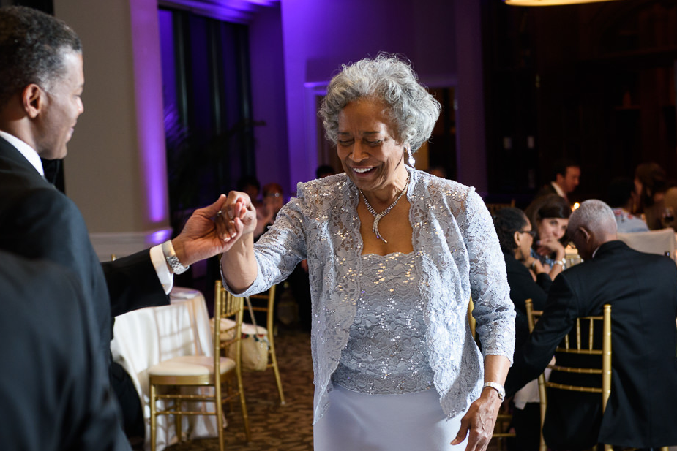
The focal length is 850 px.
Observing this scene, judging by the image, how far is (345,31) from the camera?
12088 millimetres

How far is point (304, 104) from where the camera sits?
40.6 ft

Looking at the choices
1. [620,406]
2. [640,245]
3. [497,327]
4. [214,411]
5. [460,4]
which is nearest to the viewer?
[497,327]

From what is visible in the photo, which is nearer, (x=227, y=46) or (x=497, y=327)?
(x=497, y=327)

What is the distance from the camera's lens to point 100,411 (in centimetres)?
89

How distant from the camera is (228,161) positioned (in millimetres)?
11988

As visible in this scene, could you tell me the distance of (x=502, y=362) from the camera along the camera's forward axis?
2.23m

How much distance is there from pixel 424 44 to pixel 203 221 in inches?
401

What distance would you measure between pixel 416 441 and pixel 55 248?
1.26 m

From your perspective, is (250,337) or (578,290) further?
(250,337)

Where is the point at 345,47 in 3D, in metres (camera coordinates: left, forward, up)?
(-0.10, 12.11, 2.52)

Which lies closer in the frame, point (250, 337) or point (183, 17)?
point (250, 337)

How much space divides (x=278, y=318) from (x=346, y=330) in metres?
6.50

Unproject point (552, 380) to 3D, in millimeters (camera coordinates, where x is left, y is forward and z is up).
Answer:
(-974, 3884, -705)

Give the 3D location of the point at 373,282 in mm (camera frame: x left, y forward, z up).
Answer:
(-93, 2266, -152)

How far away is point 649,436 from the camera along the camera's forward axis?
3644mm

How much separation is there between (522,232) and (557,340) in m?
1.10

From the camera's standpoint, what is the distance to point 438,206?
7.64 feet

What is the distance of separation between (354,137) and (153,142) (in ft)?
19.2

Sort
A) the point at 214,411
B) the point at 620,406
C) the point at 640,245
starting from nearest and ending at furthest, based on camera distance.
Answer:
the point at 620,406, the point at 214,411, the point at 640,245

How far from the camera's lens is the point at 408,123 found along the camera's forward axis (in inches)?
90.2

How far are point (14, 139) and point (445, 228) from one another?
3.94 feet

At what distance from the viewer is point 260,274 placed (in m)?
2.17
